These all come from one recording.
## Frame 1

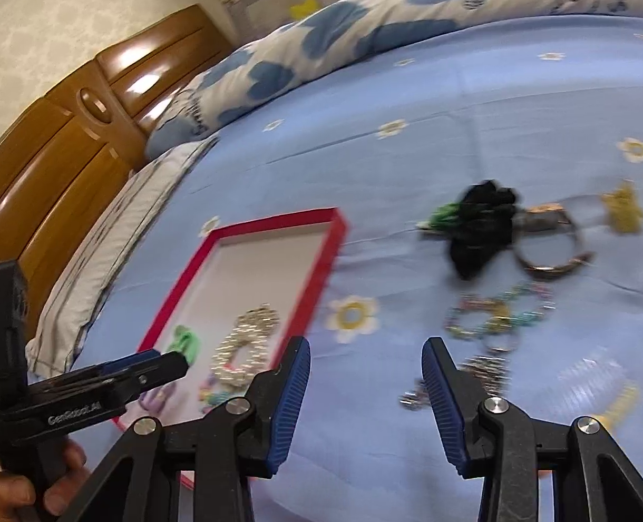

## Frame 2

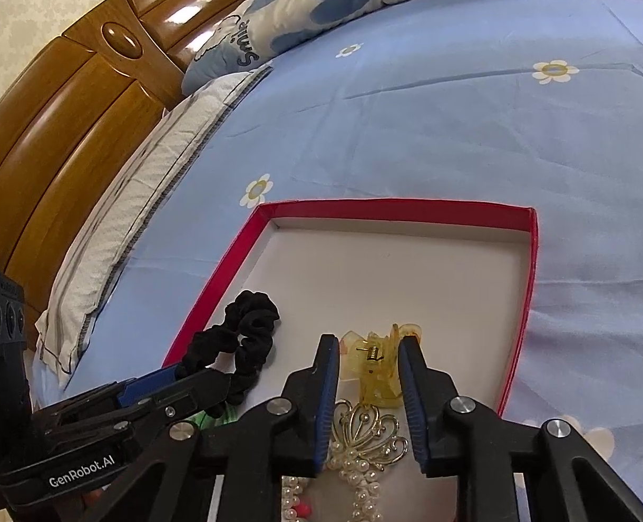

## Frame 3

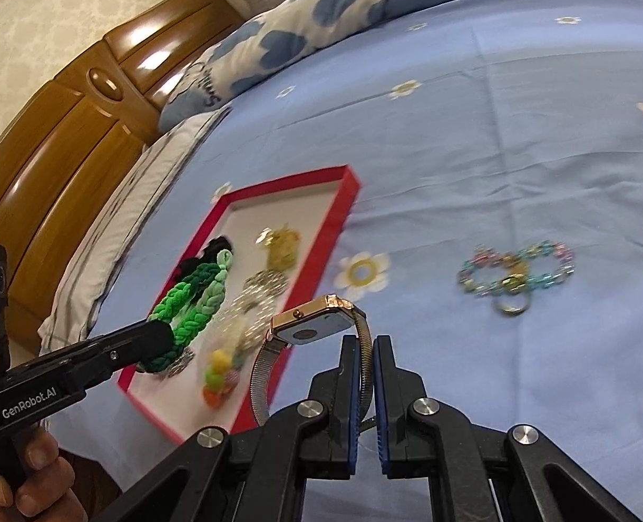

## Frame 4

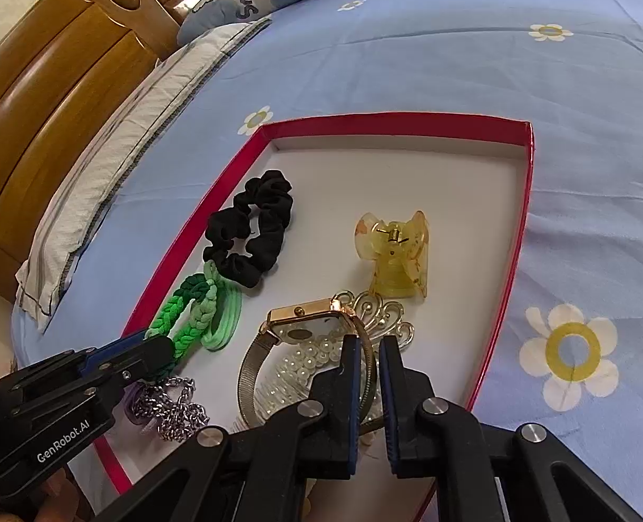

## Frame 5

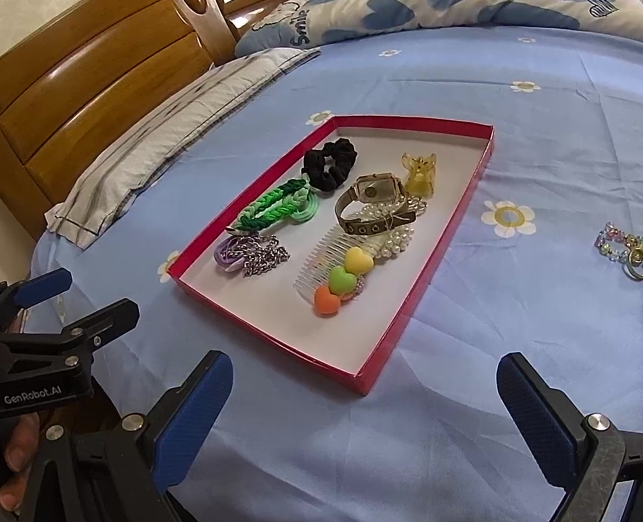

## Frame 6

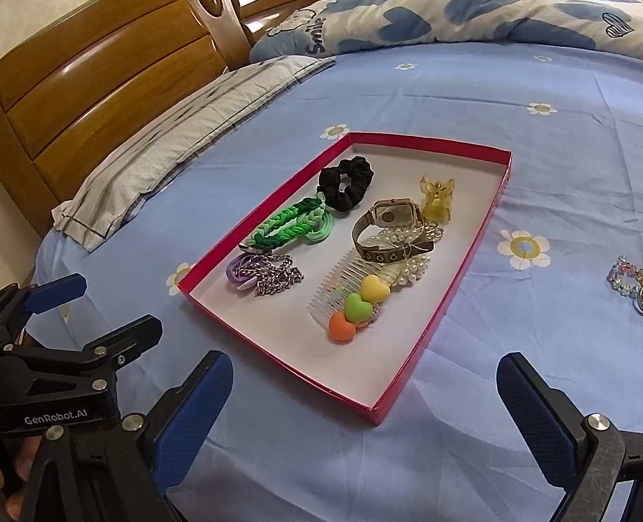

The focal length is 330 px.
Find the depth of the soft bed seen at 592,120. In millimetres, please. I'd say 307 mm.
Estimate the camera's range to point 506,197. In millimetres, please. 271 mm.
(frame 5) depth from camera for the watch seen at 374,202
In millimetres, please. About 265 mm.
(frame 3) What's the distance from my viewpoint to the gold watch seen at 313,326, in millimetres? The gold watch seen at 313,326 sits about 131 mm away.
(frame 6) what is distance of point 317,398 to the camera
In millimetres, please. The camera is 194 mm from point 317,398.
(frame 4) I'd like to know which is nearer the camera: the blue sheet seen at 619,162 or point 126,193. The blue sheet seen at 619,162 is closer to the camera.
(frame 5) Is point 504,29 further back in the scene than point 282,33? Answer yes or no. No.
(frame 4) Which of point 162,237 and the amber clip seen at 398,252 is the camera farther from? Point 162,237 is further away.
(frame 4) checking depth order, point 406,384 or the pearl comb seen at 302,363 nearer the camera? Point 406,384 is in front.
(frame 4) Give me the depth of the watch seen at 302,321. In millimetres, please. 127 mm.
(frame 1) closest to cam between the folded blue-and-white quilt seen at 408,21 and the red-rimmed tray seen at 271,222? The red-rimmed tray, I think.
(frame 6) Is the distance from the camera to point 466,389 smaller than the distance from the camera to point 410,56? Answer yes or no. Yes.
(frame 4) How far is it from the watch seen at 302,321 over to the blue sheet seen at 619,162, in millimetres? Looks like 193 mm.
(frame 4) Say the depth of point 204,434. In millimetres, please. Maybe 68 mm.
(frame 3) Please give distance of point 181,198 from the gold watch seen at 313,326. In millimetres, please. My estimate is 568 mm.
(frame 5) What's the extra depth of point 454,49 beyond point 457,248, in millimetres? Looks like 304 mm.
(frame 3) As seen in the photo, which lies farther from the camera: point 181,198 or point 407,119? I'd go with point 181,198.
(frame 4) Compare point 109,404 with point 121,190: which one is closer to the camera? It's point 109,404.
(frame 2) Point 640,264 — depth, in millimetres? It's about 101 mm away.
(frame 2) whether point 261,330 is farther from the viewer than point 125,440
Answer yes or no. Yes.
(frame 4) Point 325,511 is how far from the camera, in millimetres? The camera is 110 mm from point 325,511.
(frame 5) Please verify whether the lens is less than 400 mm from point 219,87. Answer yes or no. No.
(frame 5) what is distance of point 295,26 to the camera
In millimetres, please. I'd estimate 789 mm.
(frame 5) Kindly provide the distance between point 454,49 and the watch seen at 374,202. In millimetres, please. I'd say 522 mm.
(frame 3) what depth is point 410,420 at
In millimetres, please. 75 mm, roughly.
